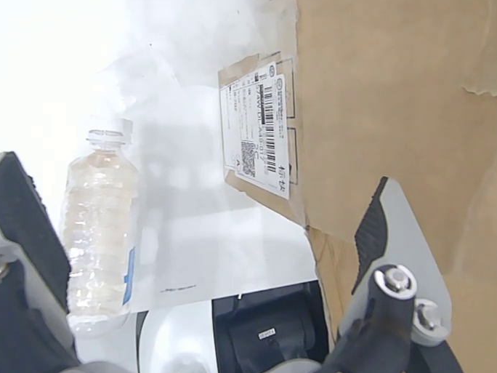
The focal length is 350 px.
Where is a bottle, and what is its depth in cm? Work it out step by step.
Position in the image: (102, 222)
Edge pixels: (62, 219), (136, 222)
Apparent size = √((136 - 62)² + (222 - 219)²) = 74 px
True size ≈ 6.5 cm
Distance from the camera = focal length × true size / apparent size = 350 × 6.5 / 74 = 30.7 cm
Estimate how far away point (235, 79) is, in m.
0.28
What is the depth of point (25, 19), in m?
0.29
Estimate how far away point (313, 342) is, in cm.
80.8
